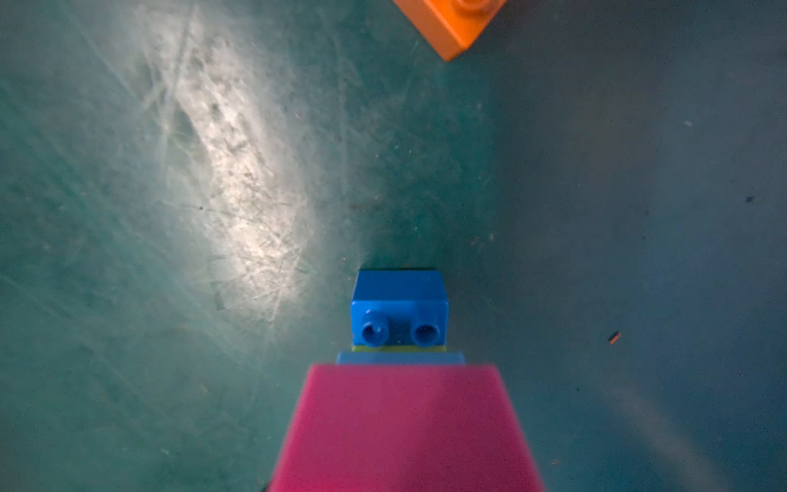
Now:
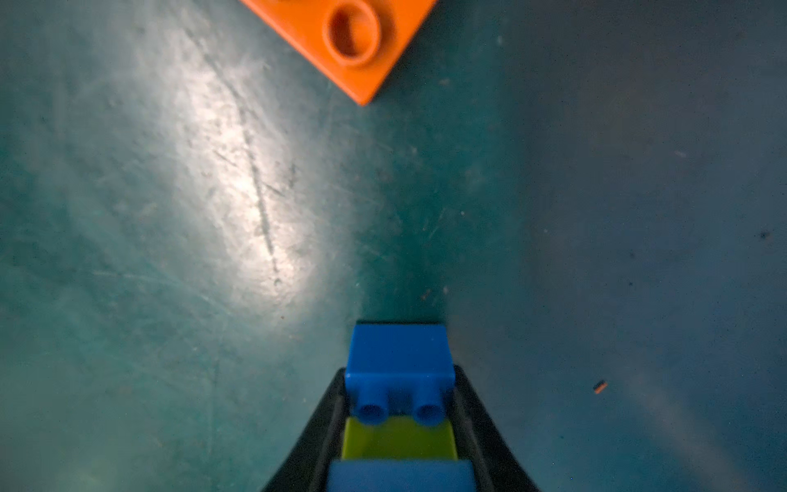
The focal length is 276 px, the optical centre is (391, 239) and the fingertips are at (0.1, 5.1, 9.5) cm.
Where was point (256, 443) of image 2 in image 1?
[298, 391]
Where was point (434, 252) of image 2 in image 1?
[485, 201]
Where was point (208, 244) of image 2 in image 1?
[290, 180]
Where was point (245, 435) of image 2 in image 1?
[291, 382]
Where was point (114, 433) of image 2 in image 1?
[162, 378]
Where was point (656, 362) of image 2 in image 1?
[661, 314]
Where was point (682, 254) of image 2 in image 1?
[686, 213]
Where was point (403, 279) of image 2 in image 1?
[455, 224]
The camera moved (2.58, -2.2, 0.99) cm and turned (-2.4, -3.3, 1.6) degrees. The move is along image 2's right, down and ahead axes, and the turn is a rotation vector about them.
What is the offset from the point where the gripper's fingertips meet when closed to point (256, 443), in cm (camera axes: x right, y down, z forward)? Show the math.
In image 1: (298, 391)
Lens distortion: small
Without the rotation = (298, 391) rotated by (2.4, 3.3, -1.6) degrees = (321, 376)
Disparity in y = 376 - 443 = -67 px
Pixels from centre = 376 - 239 = 137 px
Depth = (focal length * move down - pixels from centre * move ahead) / disparity = (276 * (-2.2) - 137 * 0.99) / (-67) = (-607.2 - 135.63) / (-67) = -742.83 / (-67) = 11.1 cm
Right of the camera ~ -5.4 cm
Down from the camera ~ 7.7 cm
From the fingertips = (right, down, depth) - fingertips = (-5.4, 7.7, 11.1) - (0.1, 5.1, 9.5) = (-5.5, 2.6, 1.6) cm
Would closing now pinch that exact spot? no
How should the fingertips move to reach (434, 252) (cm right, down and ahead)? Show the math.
In image 1: (485, 201)
Lens distortion: small
Without the rotation = (485, 201) rotated by (2.4, 3.3, -1.6) degrees = (503, 185)
Disparity in x = 503 - 434 = 69 px
Pixels from centre = 503 - 391 = 112 px
Depth = (focal length * move right - pixels from centre * move ahead) / disparity = (276 * 2.58 - 112 * 0.99) / 69 = (712.08 - 110.88) / 69 = 601.2 / 69 = 8.7 cm
Right of the camera = (x - centre x) * depth / focal length = (434 - 391) * 8.7 / 276 = 1.4 cm
Down from the camera = (y - centre y) * depth / focal length = (252 - 239) * 8.7 / 276 = 0.4 cm
From the fingertips = (right, down, depth) - fingertips = (1.4, 0.4, 8.7) - (0.1, 5.1, 9.5) = (1.3, -4.7, -0.8) cm
Would closing now pinch that exact spot? no
